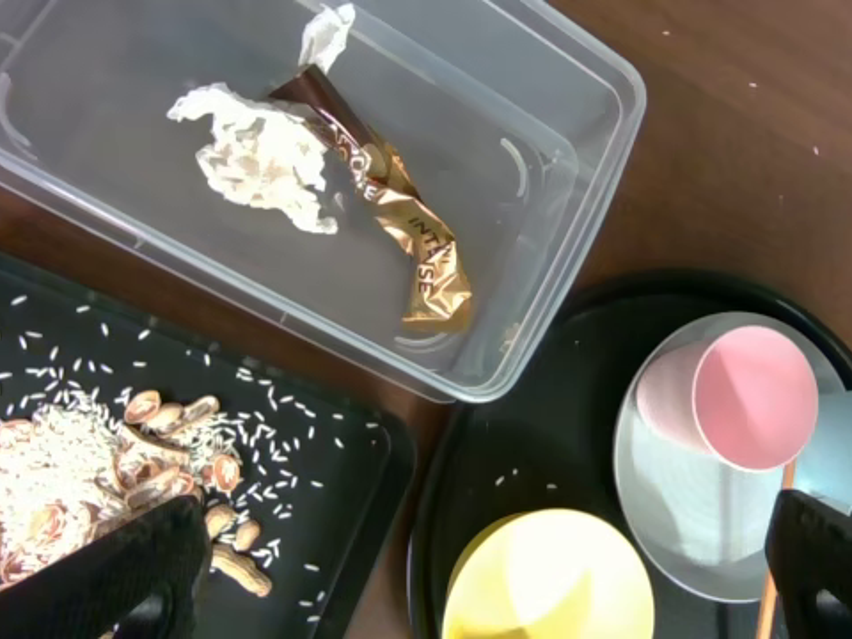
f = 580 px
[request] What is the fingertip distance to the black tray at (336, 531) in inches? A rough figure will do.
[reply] 10 in
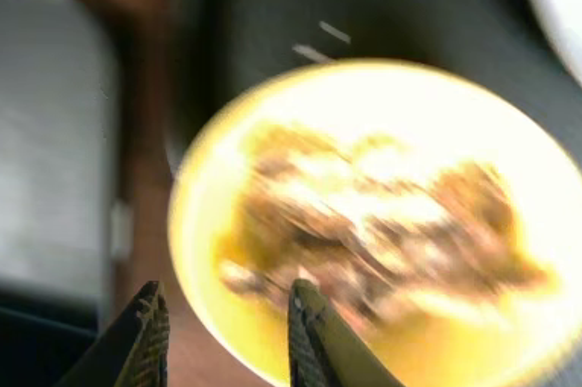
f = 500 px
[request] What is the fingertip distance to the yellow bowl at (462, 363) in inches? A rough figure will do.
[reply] 5 in
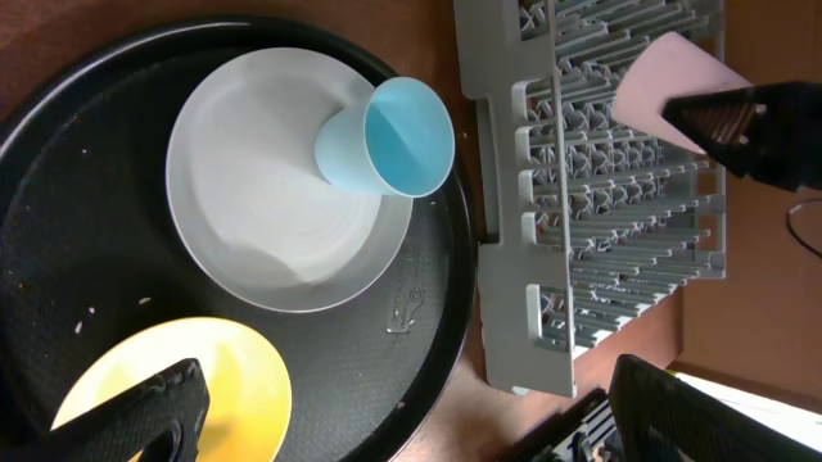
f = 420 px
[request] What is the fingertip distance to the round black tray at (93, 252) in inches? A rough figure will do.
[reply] 9 in
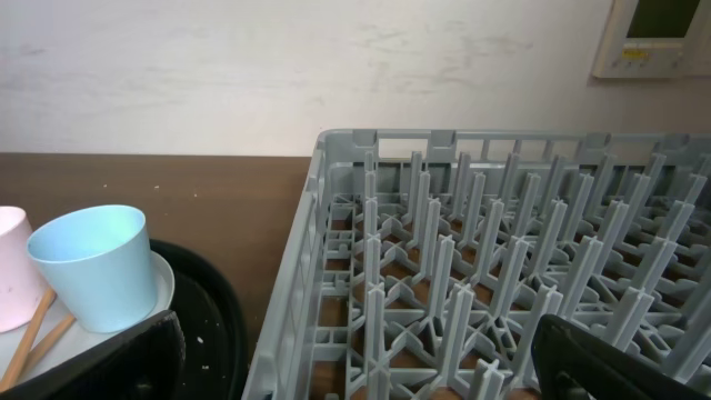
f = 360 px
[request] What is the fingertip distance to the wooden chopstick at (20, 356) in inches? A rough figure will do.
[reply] 11 in
